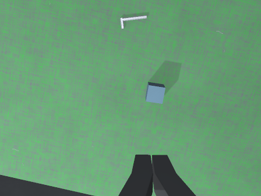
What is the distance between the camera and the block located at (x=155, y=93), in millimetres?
Close to 307 mm.
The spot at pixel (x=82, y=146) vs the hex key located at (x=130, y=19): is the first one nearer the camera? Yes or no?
No.
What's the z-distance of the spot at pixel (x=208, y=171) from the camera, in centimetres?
I'd say 35.6 cm.
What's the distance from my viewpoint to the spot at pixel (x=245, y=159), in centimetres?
35.0 cm.
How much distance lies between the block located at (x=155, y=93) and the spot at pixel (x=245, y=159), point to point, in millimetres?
167 mm
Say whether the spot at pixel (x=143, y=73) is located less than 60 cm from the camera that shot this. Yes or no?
Yes.
